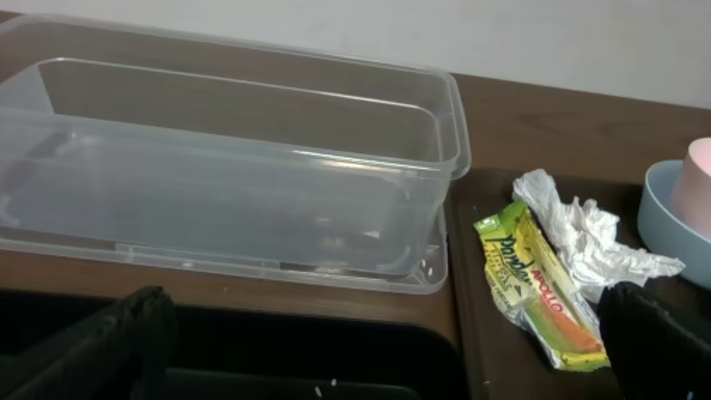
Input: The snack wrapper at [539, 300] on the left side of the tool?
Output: No.
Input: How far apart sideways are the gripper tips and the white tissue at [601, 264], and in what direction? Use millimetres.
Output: 151 mm to the right to line up with the white tissue at [601, 264].
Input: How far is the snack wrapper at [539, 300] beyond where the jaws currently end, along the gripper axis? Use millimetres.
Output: The snack wrapper at [539, 300]: 152 mm.
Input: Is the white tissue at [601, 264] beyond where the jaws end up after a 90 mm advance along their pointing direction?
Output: Yes.
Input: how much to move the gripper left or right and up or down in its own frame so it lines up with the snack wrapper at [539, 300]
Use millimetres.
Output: Aligning the claw with the snack wrapper at [539, 300] in the gripper's own frame takes 101 mm to the right and 148 mm down.
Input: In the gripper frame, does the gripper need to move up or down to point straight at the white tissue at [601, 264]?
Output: In the tool frame, the vertical direction toward the white tissue at [601, 264] is down.
